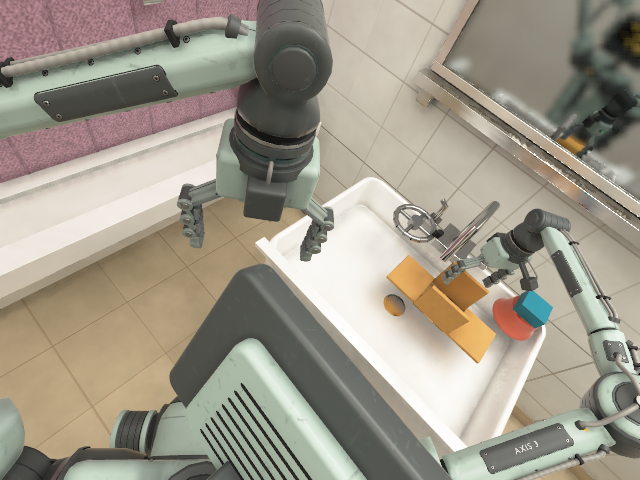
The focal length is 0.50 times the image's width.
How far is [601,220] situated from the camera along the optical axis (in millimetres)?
961

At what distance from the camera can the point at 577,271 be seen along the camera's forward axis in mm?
550

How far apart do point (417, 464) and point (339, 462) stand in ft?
0.173

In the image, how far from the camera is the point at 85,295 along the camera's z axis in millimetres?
1464

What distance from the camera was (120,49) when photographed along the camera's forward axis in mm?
197

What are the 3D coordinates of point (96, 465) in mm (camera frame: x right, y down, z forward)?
(-229, 231, 340)

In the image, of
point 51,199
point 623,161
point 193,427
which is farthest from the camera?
point 51,199

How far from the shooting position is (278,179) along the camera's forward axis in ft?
0.861

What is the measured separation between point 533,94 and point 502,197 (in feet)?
1.137

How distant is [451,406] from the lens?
84.9cm

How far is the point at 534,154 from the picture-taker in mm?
996

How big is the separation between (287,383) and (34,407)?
1481mm

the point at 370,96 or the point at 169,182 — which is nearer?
the point at 169,182

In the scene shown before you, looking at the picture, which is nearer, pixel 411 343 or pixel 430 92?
pixel 411 343

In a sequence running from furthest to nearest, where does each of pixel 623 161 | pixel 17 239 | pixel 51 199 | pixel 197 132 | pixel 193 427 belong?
pixel 197 132
pixel 51 199
pixel 17 239
pixel 623 161
pixel 193 427

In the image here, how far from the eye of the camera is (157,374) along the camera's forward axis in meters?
1.368

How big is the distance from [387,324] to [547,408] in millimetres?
1153

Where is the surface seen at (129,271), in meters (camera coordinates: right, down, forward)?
(-0.903, 0.149, 1.574)

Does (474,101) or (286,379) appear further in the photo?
(474,101)

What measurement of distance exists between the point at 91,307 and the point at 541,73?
1857 millimetres

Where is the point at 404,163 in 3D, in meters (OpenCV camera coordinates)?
(0.353, -0.319, 1.386)

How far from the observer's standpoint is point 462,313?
0.765 metres

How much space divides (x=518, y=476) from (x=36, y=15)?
4.391ft
